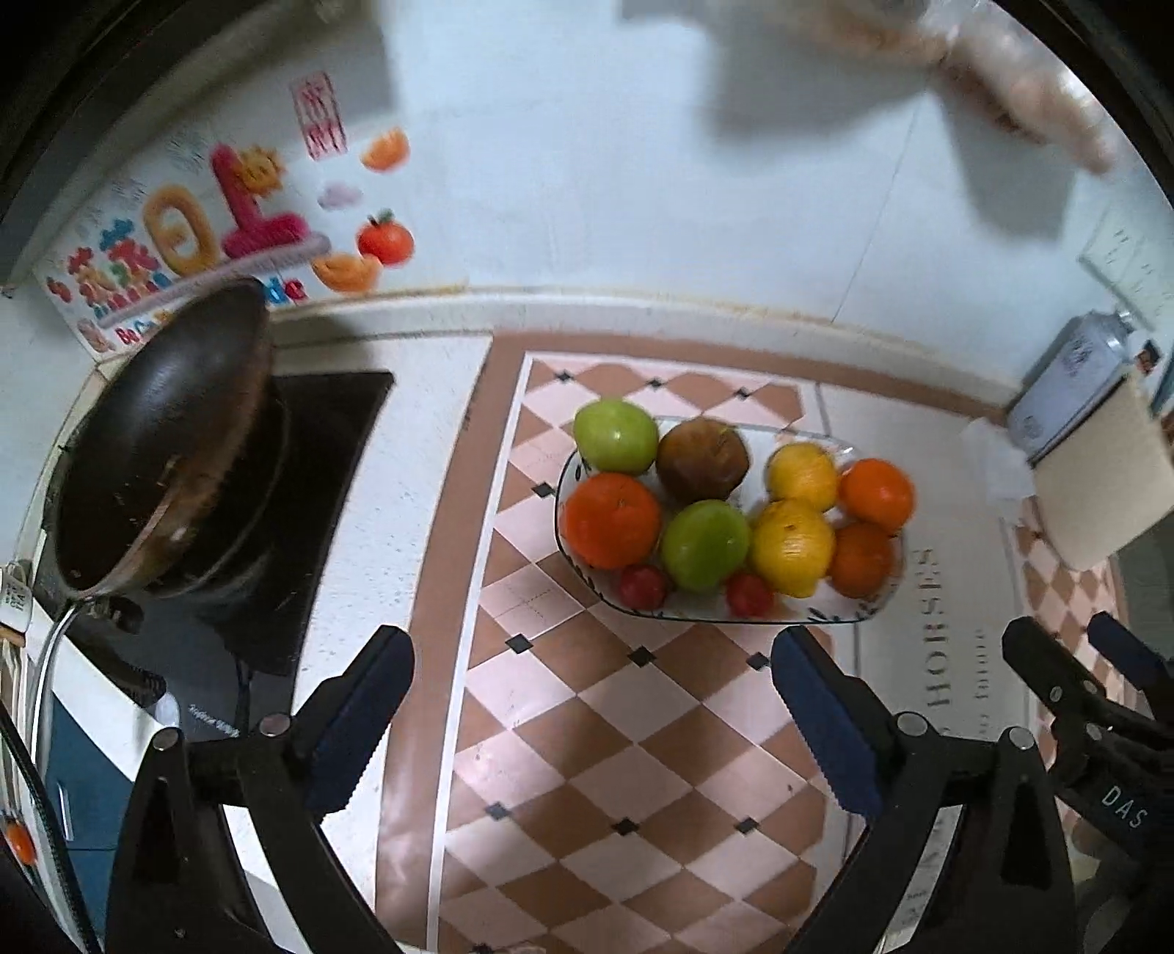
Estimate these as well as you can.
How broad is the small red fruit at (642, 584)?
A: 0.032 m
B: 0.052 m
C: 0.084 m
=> A
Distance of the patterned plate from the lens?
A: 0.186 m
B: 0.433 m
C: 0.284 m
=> C
